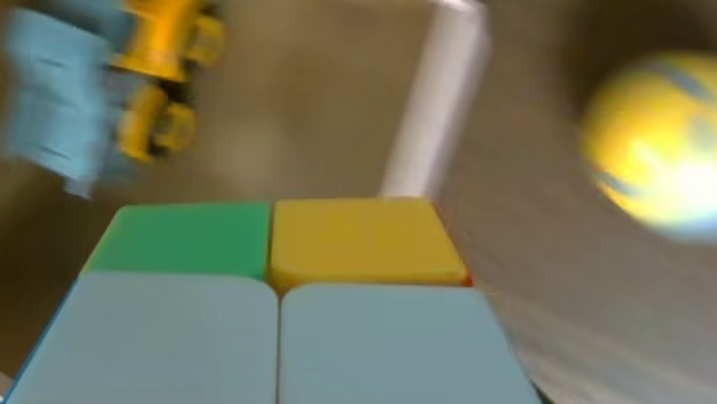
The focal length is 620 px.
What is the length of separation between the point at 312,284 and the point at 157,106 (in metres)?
0.216

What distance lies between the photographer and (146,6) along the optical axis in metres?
0.241

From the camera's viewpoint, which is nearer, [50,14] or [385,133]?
[50,14]

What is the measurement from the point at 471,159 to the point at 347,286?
8.05 inches

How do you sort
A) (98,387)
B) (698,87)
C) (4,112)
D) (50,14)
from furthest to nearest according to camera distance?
1. (4,112)
2. (50,14)
3. (698,87)
4. (98,387)

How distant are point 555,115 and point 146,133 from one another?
6.85 inches

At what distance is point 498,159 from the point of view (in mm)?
273

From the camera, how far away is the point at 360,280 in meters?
0.081

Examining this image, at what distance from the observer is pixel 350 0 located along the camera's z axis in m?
0.274

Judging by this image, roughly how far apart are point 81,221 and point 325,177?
139 mm

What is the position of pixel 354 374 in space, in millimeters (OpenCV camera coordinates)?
(-1, 17, 65)

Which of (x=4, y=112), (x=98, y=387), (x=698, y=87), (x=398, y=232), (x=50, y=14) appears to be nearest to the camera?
(x=98, y=387)

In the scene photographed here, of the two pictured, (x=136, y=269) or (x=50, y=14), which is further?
(x=50, y=14)

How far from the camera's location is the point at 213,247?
0.082m

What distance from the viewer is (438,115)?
17.9 centimetres

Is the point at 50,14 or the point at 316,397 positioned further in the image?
the point at 50,14

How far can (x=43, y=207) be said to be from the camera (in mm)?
305

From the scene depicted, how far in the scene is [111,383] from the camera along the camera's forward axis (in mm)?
60

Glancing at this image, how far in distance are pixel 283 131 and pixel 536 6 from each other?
0.393 ft

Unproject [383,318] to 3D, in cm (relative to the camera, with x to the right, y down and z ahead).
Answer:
(0.2, 1.3, 7.4)

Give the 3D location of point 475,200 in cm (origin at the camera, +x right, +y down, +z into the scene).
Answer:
(4.8, -0.1, 27.7)

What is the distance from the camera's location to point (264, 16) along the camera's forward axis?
0.928 ft

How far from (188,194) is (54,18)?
10.9 centimetres
